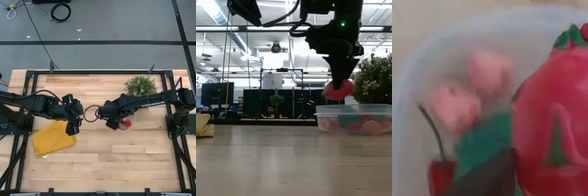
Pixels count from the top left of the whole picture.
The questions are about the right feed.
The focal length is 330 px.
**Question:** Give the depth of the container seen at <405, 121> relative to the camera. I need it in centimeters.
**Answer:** 20.0 centimeters

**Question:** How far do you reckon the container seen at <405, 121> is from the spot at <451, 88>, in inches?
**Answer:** 1.6 inches

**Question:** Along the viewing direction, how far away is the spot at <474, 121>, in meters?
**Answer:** 0.183 meters

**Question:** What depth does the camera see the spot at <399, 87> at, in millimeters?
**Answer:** 197 millimeters

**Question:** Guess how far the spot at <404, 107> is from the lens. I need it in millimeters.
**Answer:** 199 millimeters

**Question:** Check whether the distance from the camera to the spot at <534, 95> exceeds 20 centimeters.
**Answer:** no

